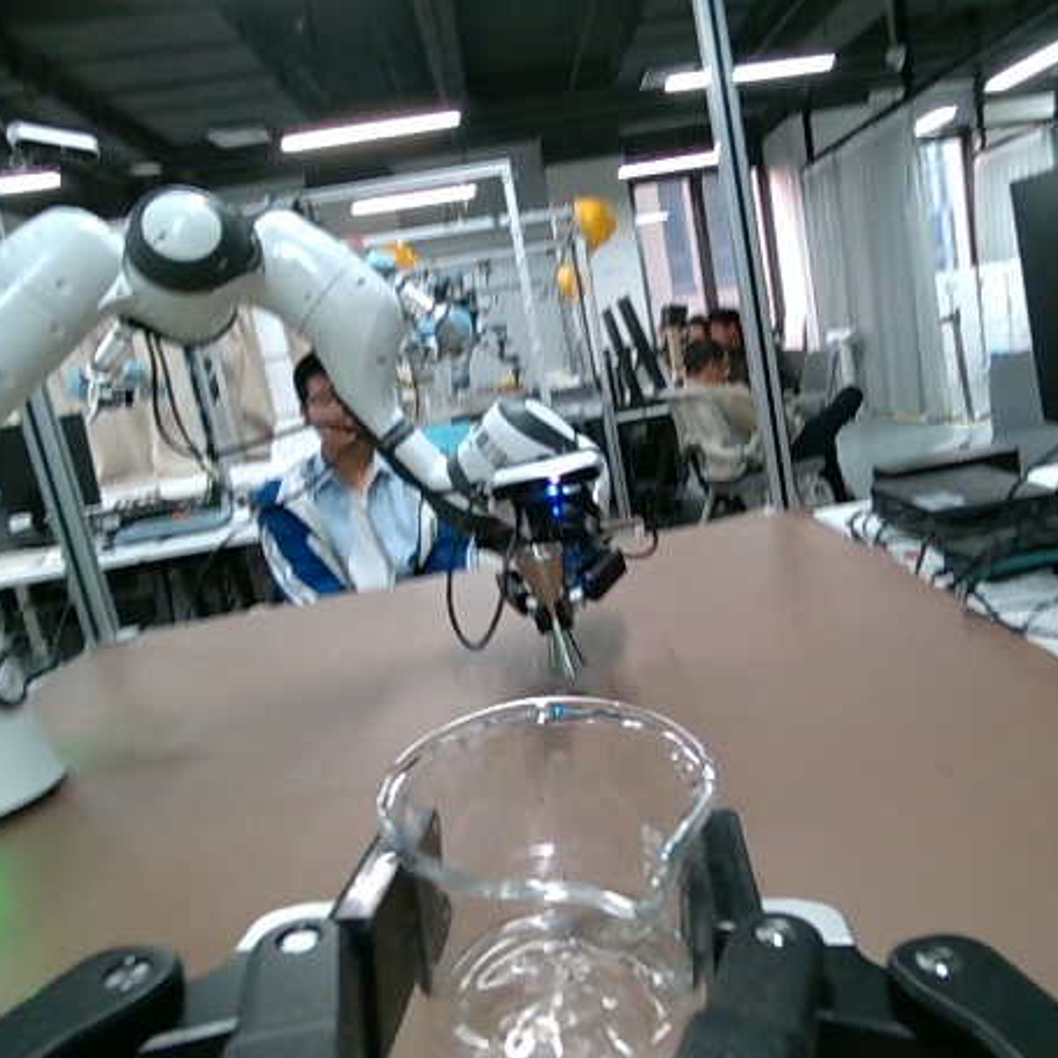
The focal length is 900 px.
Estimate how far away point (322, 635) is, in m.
1.273
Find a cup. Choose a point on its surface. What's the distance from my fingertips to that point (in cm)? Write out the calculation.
Where the fingertips would meet: pixel (564, 850), depth ≈ 16.4 cm
Cup: pixel (542, 819), depth ≈ 16.4 cm
Ahead = object depth − fingertip depth = 16.4 − 16.4 = 0.0 cm
Right of the fingertips ≈ -0.4 cm
Down from the fingertips ≈ -0.6 cm
Distance = √(ahead² + right² + down²) = √(0.0² + (-0.4)² + (-0.6)²) = 0.7 cm
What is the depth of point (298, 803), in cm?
76.5
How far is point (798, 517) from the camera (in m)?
1.485
